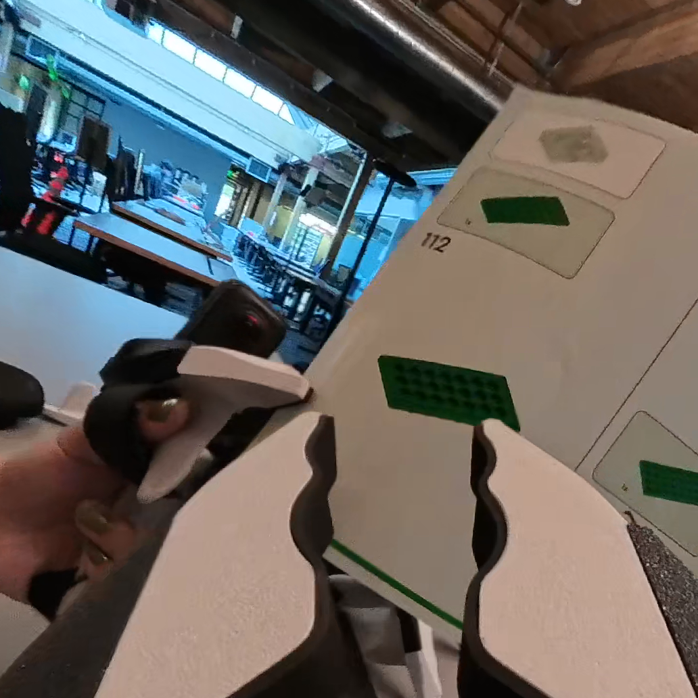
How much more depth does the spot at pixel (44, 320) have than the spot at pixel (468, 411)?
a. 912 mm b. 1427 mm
a. 912 mm

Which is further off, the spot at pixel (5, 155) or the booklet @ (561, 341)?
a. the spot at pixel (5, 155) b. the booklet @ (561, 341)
a. the spot at pixel (5, 155)

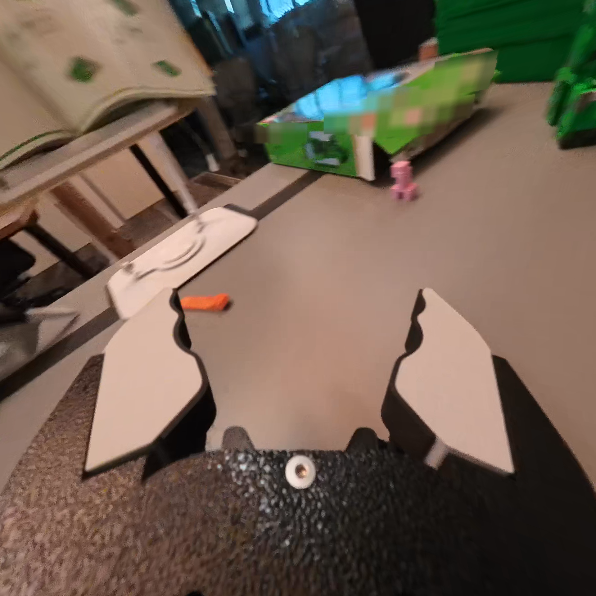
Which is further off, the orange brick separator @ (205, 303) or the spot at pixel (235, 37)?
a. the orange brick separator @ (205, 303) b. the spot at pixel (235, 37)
b. the spot at pixel (235, 37)

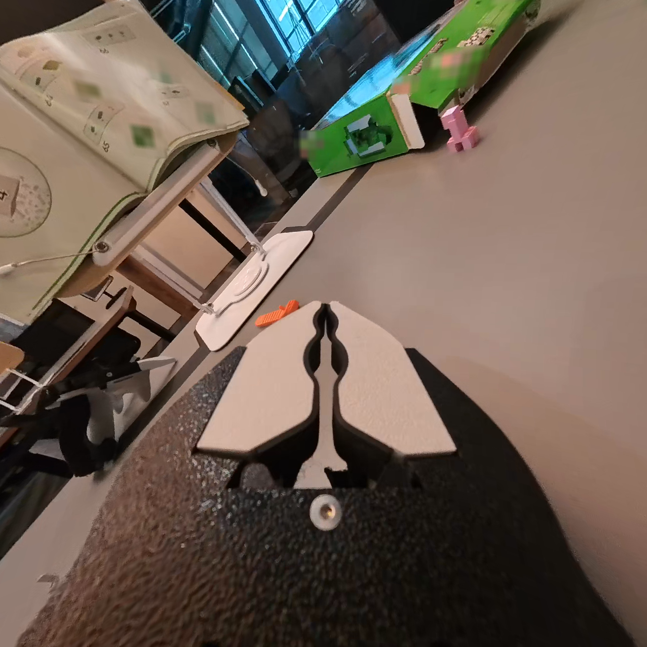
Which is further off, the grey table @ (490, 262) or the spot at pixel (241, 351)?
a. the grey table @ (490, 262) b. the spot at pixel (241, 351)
a. the grey table @ (490, 262)

